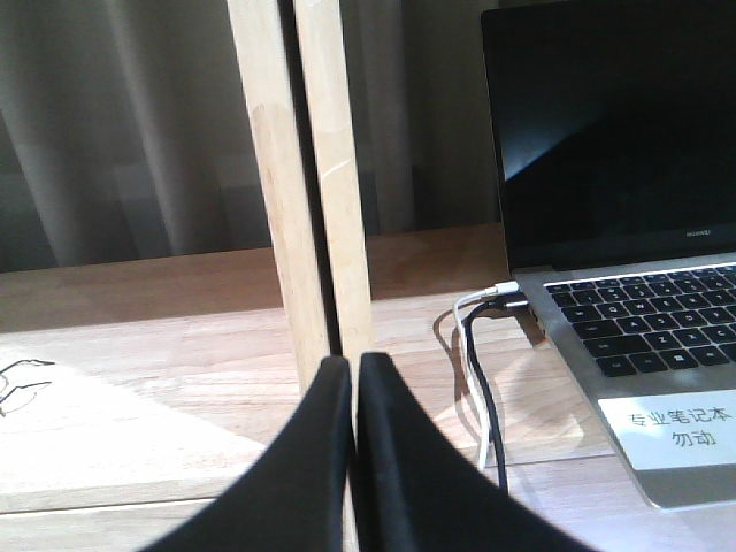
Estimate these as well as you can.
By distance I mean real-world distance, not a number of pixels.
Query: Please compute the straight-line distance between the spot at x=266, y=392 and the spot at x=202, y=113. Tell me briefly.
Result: roughly 36.0 cm
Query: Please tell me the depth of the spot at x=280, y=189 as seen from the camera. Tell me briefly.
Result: It's roughly 22.6 cm from the lens.
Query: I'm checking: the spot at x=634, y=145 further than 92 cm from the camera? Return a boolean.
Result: false
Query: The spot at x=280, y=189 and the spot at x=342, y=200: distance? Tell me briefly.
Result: Estimated: 2.5 cm.
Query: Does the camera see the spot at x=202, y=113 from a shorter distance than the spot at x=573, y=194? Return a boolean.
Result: false
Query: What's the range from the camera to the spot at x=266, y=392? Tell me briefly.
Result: The camera is 39.1 cm from the spot at x=266, y=392.
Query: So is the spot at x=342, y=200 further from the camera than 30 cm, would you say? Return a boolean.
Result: false
